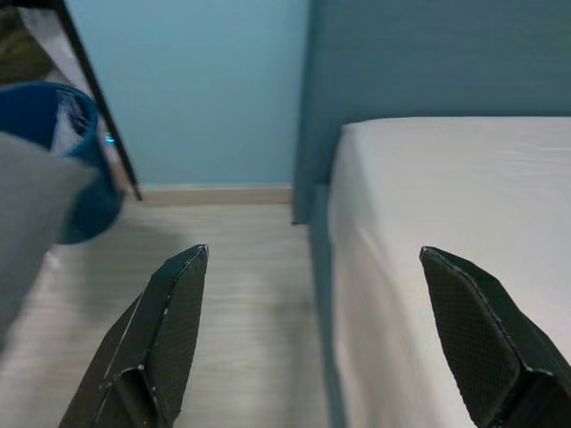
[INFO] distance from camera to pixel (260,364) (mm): 763
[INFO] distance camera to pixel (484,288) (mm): 83
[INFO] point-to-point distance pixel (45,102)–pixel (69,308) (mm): 462
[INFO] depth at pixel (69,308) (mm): 779
